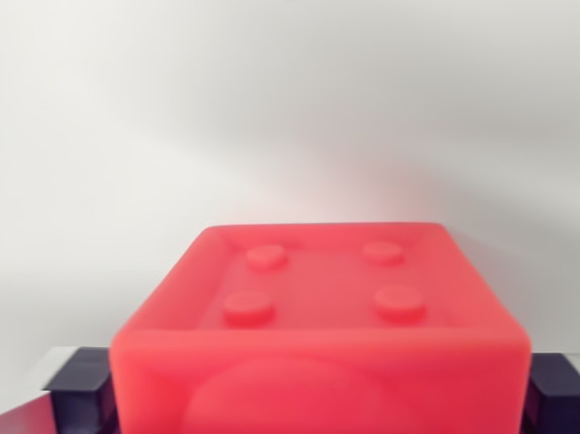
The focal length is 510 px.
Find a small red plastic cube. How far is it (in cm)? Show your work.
Pixel: (293, 346)
Edges: (112, 346), (528, 346)
Apparent size = 528 - 112 = 416 px
True size ≈ 5.6 cm
Distance = focal length × true size / apparent size = 510 × 5.6 / 416 = 6.9 cm
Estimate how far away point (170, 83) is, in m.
0.104
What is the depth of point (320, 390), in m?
0.070
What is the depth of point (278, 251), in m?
0.096
